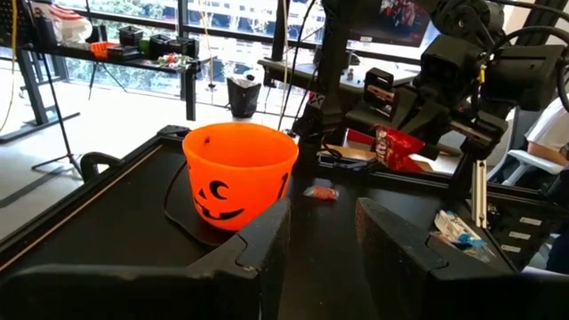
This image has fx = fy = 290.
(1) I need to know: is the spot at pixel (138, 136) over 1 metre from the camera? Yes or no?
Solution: Yes
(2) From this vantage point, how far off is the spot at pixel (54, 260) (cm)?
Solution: 37.6
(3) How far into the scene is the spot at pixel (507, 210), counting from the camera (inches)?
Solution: 25.8
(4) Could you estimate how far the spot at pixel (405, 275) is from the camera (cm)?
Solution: 6.4
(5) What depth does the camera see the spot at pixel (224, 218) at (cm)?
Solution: 43.1
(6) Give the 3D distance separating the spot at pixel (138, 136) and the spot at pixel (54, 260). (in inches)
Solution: 96.5
